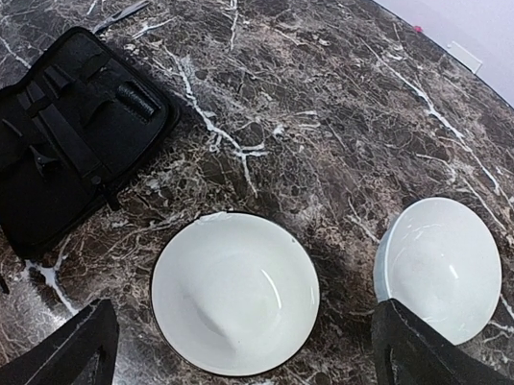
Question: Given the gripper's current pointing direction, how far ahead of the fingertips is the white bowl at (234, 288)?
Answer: 110 mm

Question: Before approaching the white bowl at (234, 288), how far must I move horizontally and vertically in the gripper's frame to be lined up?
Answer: left: 8 mm, down: 108 mm

